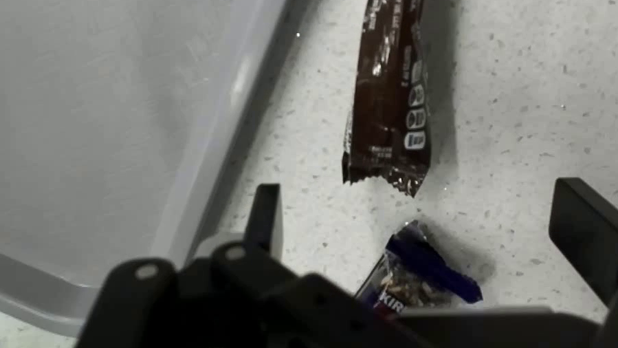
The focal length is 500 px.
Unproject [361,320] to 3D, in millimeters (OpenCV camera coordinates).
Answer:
(9, 24, 85)

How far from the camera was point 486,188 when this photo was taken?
21.3 centimetres

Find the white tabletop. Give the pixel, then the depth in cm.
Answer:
(592, 73), 18.7 cm

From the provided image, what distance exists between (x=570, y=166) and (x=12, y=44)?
239mm

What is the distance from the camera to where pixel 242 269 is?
107 mm

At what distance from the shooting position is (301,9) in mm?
193

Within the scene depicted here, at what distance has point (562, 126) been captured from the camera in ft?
0.65

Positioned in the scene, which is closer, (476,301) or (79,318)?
(476,301)

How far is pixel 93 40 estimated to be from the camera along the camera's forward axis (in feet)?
0.68

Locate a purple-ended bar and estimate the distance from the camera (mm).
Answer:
(411, 276), 220 mm

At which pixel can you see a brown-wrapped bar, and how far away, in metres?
[390, 87], 0.177 metres

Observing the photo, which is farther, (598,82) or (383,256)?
(383,256)

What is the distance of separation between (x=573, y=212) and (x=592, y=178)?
0.08 m

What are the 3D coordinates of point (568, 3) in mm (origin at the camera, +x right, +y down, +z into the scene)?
(95, -63, 179)

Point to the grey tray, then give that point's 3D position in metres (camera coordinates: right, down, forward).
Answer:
(84, 73), at (-0.096, -0.043, 0.215)

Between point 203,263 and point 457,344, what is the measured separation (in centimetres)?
6.1

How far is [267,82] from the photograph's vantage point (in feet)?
0.68

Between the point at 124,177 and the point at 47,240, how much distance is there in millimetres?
59

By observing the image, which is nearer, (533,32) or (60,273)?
(533,32)

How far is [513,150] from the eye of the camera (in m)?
0.20

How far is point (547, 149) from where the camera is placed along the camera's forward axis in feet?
0.66
